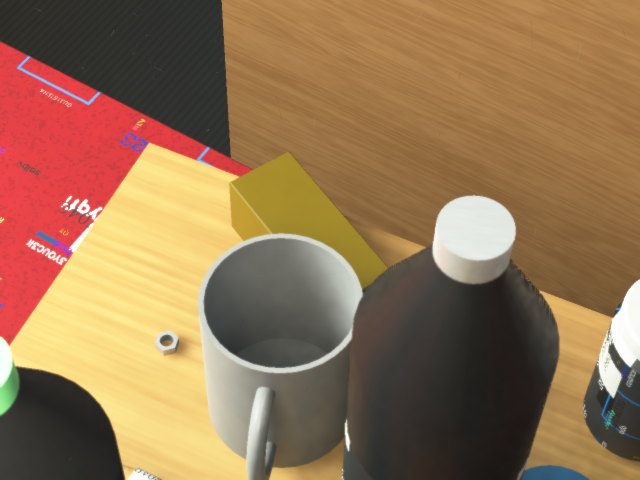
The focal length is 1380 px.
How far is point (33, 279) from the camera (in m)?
0.878
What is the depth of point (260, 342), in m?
0.846
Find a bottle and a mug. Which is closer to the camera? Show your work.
Bottle: at (450, 358), depth ≈ 54.5 cm
Mug: at (278, 327), depth ≈ 83.8 cm
Compare the depths: 54.5 < 83.8
Closer: bottle
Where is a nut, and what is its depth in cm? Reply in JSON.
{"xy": [163, 338], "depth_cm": 84.8}
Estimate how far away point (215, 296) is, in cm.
76.7
